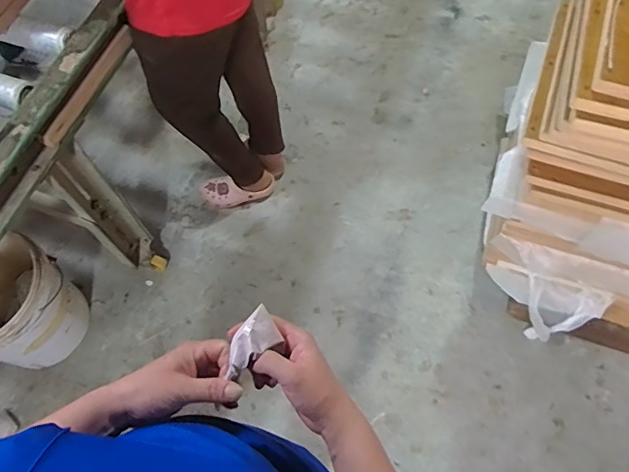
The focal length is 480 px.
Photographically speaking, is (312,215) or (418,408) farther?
(312,215)

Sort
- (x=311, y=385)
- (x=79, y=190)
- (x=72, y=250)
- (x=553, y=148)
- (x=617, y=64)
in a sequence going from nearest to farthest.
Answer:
(x=311, y=385)
(x=617, y=64)
(x=553, y=148)
(x=79, y=190)
(x=72, y=250)

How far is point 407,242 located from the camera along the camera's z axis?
160.0cm

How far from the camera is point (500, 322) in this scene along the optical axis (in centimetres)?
144.4

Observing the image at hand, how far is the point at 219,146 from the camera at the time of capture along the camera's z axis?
4.595 ft

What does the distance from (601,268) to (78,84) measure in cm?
126.1

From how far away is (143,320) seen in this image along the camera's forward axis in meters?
1.416

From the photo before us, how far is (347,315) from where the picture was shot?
4.796 feet

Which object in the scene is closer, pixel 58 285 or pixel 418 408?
pixel 58 285

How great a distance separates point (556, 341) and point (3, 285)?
62.36 inches

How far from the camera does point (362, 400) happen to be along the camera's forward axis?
1376 mm

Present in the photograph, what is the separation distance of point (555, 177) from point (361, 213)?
741 millimetres

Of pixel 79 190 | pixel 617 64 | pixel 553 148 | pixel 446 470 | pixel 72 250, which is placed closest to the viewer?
pixel 617 64

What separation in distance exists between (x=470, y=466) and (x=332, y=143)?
1.091 metres

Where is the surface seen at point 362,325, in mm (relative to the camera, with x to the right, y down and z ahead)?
(142, 266, 1453)

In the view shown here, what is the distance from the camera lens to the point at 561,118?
0.874 metres

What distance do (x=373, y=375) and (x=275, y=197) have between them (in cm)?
64.6

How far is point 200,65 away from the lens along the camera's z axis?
1.108m

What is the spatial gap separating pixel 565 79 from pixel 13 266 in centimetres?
141.1

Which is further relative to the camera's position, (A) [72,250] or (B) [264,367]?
(A) [72,250]

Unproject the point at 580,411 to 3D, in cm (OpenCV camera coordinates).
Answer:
(73.9, 48.7, 138.4)

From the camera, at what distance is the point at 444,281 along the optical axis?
1528 millimetres

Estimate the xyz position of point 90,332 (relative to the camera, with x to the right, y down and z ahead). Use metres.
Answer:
(-0.654, 0.281, 1.384)
